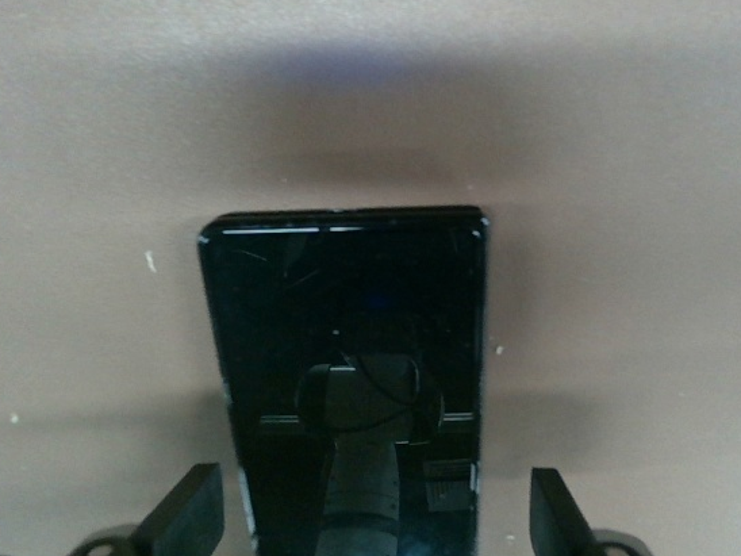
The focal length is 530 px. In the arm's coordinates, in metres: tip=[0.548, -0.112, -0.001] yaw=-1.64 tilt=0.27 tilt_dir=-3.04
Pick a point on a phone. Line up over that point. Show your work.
Phone: at (345, 355)
Spot straight below the gripper: (381, 479)
Offset right in the image ≈ -0.007 m
Offset up in the image ≈ 0.050 m
Image right, in the arm's axes = (cos(yaw), sin(yaw)) = (cos(-1.64), sin(-1.64)) = (-0.069, -0.998)
Image up, in the arm's axes = (-sin(yaw), cos(yaw)) = (0.998, -0.069)
Move = offset right × image right + offset up × image up = -0.007 × (-0.069, -0.998) + 0.050 × (0.998, -0.069) = (0.050, 0.004) m
Goal = tip + move = (0.548, -0.112) + (0.050, 0.004) = (0.598, -0.108) m
Distance to move = √(0.050² + 0.004²) = 0.050 m
Already lined up (within 0.02 m)? 0.050 ≥ 0.02, so no
